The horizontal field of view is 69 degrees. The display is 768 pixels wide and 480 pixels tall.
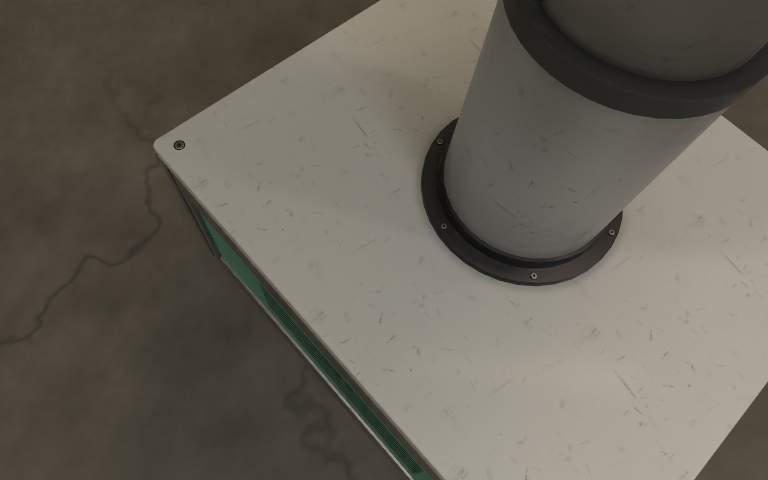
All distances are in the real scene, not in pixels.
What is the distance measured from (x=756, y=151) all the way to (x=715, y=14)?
1.351 ft

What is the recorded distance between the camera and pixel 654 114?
299 mm

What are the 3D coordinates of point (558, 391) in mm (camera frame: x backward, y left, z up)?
(-468, -146, -127)

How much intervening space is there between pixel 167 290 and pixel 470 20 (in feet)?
1.80

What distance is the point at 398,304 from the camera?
0.49 metres

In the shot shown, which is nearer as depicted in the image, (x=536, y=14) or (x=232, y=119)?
(x=536, y=14)

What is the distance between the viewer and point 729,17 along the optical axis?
253 mm

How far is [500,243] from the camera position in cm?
48.4

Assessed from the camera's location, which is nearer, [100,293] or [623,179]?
[623,179]

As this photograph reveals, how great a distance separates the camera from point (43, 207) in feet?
2.75

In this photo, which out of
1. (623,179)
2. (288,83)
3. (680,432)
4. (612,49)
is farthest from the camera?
(288,83)

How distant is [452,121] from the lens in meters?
0.56

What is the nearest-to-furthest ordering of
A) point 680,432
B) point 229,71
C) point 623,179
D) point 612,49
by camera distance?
point 612,49, point 623,179, point 680,432, point 229,71

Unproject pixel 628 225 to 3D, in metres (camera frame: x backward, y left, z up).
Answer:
(-0.537, -0.236, 0.014)

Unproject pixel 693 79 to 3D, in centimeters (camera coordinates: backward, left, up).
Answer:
(-29.2, -16.2, 8.4)

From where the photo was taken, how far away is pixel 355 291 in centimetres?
48.9

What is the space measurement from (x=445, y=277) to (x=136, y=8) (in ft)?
2.77

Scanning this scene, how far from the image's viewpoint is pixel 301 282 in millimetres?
489

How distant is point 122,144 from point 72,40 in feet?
0.79

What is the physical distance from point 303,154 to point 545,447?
33.8cm

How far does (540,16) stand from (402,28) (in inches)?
13.30

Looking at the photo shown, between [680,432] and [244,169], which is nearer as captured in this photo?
[680,432]

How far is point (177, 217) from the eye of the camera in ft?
2.79
